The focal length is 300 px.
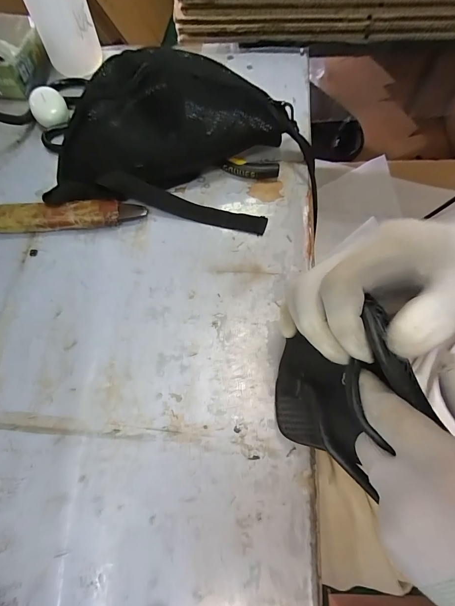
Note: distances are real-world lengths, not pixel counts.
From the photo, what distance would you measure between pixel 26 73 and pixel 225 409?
0.559 meters

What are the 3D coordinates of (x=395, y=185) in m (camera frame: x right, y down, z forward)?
(0.432, -0.287, 0.838)

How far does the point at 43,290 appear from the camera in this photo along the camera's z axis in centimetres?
33.4

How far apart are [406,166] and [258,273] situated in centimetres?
67.6

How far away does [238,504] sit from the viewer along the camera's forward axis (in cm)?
22.9

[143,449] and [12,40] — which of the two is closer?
[143,449]

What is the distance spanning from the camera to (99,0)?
1.760 meters

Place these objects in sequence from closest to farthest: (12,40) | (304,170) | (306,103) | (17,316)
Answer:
(17,316)
(304,170)
(306,103)
(12,40)

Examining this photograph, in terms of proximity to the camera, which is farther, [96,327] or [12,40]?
[12,40]

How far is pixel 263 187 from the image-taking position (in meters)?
0.401

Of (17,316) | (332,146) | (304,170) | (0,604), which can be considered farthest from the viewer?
(332,146)

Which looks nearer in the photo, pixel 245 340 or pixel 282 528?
pixel 282 528

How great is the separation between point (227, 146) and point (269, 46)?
0.257 metres

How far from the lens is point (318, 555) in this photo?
0.211 meters

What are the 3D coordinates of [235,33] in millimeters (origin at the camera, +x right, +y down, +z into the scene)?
(10, -396, 525)

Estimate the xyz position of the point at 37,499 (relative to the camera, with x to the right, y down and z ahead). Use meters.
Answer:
(-0.166, 0.173, 0.227)

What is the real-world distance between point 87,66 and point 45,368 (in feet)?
1.554

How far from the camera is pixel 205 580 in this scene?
20.1 cm

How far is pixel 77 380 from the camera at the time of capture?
0.282 meters

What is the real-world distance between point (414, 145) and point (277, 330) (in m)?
1.049

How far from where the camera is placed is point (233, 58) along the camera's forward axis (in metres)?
0.528

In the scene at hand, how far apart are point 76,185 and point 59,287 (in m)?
0.121

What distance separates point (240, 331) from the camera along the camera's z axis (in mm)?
306
